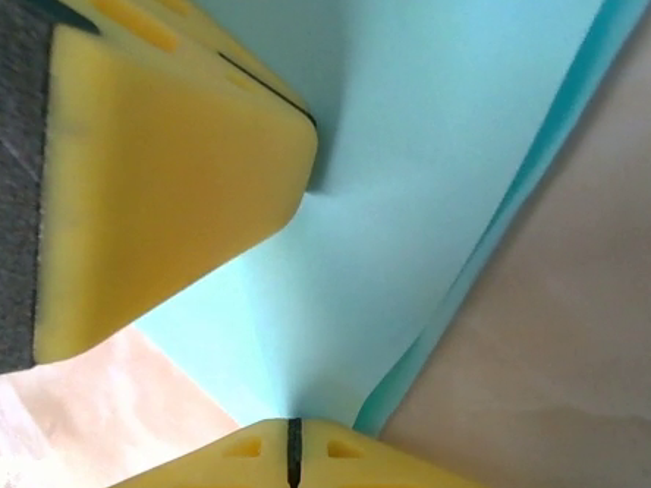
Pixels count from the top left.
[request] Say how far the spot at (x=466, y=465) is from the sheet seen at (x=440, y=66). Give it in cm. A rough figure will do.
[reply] They're about 5 centimeters apart.
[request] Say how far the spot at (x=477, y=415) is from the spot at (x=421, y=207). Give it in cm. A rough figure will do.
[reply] They're about 3 centimeters apart.
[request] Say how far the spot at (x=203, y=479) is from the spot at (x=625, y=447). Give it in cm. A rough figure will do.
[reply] They're about 5 centimeters apart.
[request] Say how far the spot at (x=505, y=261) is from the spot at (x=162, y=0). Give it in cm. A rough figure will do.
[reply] They're about 5 centimeters apart.
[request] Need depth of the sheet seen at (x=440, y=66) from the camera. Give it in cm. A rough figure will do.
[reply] Approximately 7 centimeters.
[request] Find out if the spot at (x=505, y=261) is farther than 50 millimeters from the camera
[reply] yes
